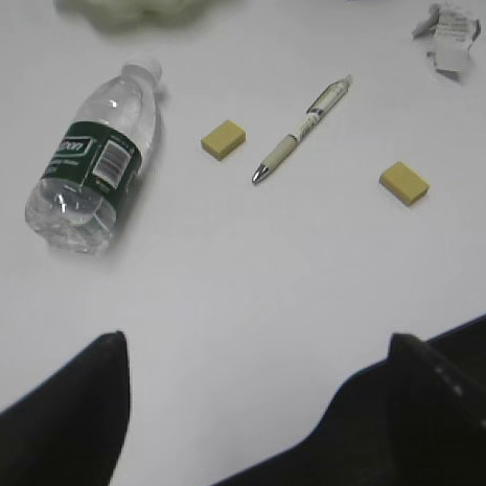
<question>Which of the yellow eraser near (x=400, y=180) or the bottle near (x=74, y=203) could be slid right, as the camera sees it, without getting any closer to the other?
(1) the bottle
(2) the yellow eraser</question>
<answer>(2) the yellow eraser</answer>
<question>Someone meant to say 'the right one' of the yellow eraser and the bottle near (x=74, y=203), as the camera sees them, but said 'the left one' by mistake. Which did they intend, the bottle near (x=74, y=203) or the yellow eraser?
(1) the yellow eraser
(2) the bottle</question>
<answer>(1) the yellow eraser</answer>
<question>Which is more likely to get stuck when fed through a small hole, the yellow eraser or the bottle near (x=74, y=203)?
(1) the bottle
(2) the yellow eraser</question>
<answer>(1) the bottle</answer>
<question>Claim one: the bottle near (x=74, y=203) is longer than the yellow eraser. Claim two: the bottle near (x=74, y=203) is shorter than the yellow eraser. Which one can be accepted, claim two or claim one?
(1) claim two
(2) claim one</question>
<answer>(2) claim one</answer>
